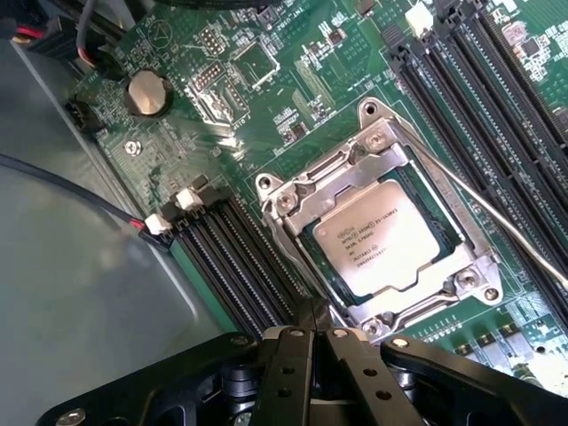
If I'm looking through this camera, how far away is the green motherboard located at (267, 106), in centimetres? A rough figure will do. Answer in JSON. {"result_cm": 16}
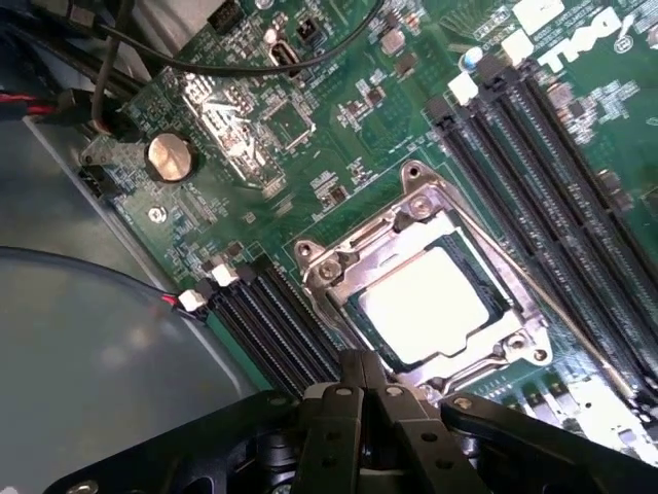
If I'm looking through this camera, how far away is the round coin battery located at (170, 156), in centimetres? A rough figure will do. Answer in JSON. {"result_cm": 17}
